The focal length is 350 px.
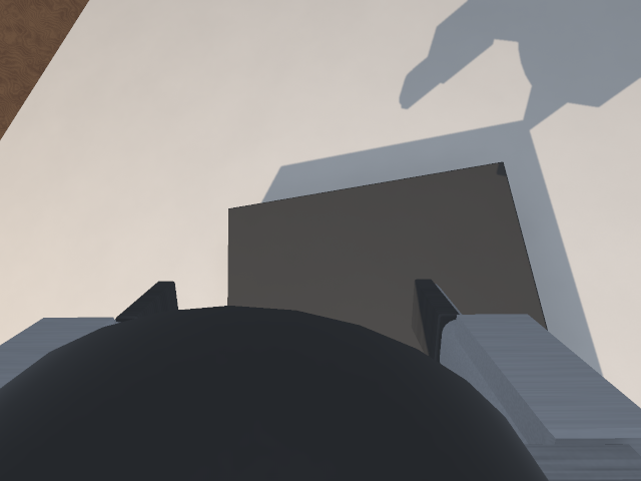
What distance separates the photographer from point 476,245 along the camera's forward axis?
0.20 meters

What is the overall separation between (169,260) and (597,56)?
35.5 centimetres

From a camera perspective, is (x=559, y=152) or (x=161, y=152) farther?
(x=161, y=152)

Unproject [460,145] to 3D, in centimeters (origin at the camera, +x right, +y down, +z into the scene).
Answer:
(10.2, -6.9, 25.4)

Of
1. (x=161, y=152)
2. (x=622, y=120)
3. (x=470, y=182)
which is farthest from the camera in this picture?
(x=161, y=152)

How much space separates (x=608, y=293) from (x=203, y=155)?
31.0 cm

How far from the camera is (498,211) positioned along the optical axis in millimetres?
200

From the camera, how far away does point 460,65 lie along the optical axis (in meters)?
0.27

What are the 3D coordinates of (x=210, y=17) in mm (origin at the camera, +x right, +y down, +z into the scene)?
(-112, -227, 355)

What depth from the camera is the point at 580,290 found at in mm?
210

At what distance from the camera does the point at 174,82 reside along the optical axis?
0.34 m

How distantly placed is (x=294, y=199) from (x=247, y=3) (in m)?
0.25

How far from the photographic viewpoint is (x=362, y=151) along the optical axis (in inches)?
10.69

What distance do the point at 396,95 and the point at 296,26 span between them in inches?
4.95

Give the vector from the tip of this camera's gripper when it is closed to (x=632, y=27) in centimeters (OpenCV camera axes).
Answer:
(23.2, -17.6, 11.9)

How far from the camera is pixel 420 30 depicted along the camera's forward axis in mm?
291

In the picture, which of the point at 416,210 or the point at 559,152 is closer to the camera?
the point at 416,210

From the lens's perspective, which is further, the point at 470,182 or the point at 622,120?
the point at 622,120

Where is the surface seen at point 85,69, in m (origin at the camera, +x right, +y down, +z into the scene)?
(-0.255, -0.185, 0.378)

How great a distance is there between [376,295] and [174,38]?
339mm

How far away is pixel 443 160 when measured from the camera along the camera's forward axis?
254mm

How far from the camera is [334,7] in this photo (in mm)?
320

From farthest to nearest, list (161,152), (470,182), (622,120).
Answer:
(161,152) > (622,120) > (470,182)

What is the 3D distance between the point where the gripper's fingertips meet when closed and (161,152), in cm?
25.6

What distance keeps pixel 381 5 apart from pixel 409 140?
14.0cm

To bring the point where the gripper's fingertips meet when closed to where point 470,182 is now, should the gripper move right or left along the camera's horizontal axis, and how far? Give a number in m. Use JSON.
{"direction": "right", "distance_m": 0.099}
